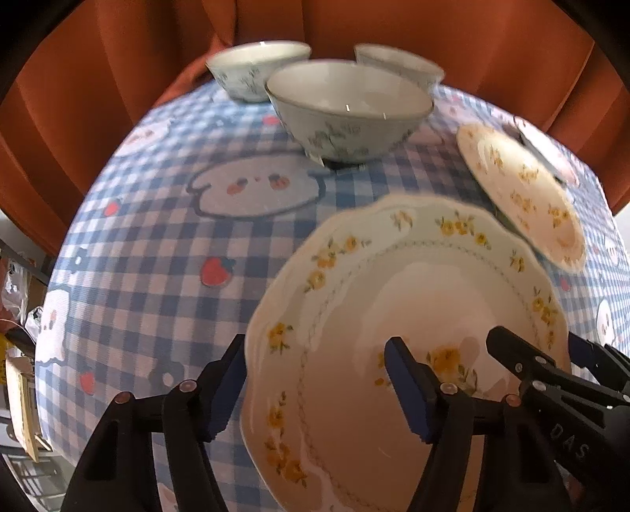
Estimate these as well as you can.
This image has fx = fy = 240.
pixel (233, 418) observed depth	110 mm
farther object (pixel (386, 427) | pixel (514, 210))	Pixel (514, 210)
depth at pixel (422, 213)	131 mm
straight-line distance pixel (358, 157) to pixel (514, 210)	132 mm
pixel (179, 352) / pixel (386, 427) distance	124 mm
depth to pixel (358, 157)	152 mm
